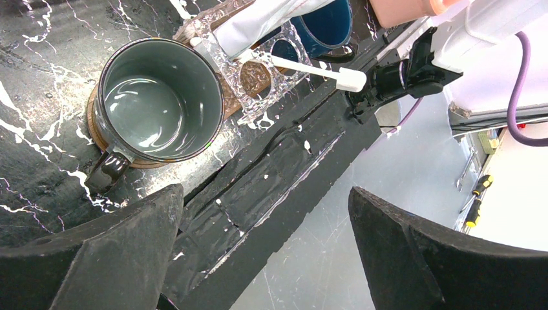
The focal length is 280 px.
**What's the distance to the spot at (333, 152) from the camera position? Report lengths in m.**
approximately 0.469 meters

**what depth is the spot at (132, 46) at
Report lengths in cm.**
approximately 18.9 centimeters

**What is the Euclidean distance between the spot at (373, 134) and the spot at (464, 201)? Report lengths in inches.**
approximately 17.9 inches

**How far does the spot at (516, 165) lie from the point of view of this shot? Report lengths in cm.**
approximately 277.8 centimeters

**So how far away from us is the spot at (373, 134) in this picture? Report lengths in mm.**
approximately 535 millimeters

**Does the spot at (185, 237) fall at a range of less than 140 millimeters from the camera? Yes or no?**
no

